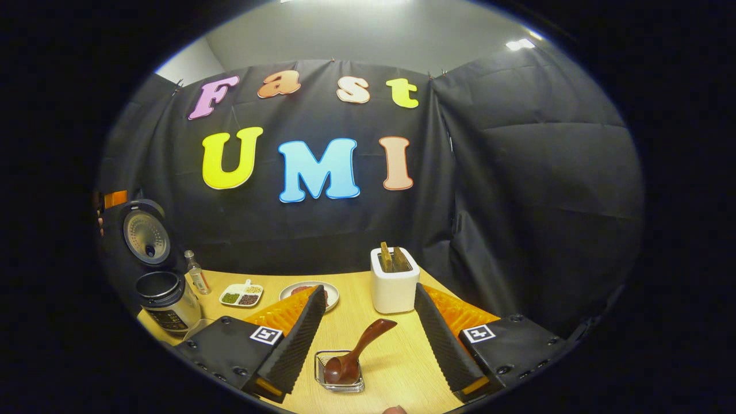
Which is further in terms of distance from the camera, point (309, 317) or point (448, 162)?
point (448, 162)

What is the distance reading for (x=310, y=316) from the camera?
97 millimetres

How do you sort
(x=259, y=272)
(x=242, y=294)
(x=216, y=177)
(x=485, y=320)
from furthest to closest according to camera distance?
(x=259, y=272), (x=216, y=177), (x=242, y=294), (x=485, y=320)

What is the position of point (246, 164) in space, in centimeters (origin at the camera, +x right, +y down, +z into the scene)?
(-55.0, -23.0, 66.6)

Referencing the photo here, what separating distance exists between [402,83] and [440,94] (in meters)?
0.256

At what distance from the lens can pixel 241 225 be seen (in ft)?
2.267

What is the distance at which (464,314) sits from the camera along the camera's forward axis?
0.083m

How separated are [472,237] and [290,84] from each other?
132.7cm

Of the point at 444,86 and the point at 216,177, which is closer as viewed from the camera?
the point at 216,177

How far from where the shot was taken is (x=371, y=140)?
0.863 m

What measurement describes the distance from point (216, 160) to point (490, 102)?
1332 mm

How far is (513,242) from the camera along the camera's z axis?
0.595 m

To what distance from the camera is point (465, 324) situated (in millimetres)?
72

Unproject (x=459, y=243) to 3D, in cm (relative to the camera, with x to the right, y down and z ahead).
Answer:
(46.5, 19.8, 87.1)

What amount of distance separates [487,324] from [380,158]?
0.894 metres

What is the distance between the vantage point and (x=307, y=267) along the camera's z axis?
31.88 inches

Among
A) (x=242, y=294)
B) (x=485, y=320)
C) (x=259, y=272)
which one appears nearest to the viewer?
(x=485, y=320)

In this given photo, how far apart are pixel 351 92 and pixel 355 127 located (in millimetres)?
265

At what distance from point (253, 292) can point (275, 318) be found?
0.622 meters

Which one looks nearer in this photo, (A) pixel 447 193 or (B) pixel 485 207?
(B) pixel 485 207

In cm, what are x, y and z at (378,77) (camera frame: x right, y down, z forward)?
(5.3, -92.7, 85.0)

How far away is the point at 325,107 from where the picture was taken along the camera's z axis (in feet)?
2.541

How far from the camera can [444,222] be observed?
953 mm
